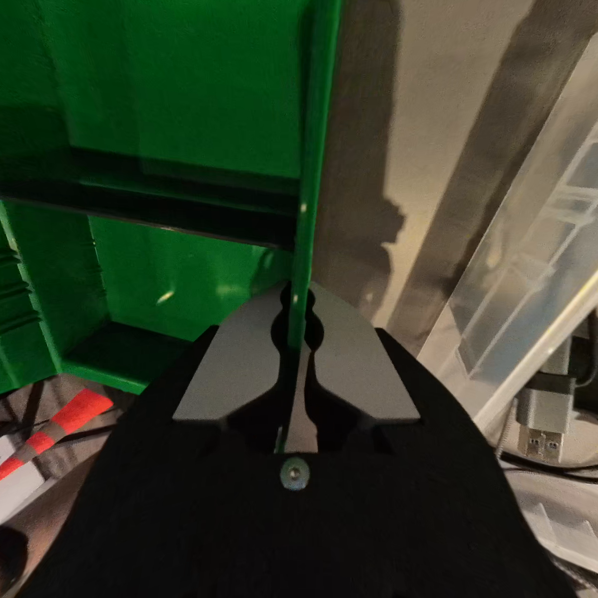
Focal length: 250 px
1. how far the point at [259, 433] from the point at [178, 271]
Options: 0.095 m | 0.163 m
0.163 m
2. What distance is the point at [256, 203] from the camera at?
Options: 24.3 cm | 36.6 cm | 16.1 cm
16.1 cm
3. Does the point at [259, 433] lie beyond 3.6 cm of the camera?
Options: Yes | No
Yes
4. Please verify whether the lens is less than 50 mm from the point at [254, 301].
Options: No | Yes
No
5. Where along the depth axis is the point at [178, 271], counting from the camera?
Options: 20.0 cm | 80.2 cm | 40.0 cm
20.0 cm
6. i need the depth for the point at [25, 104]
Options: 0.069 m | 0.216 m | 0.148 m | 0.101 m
0.148 m
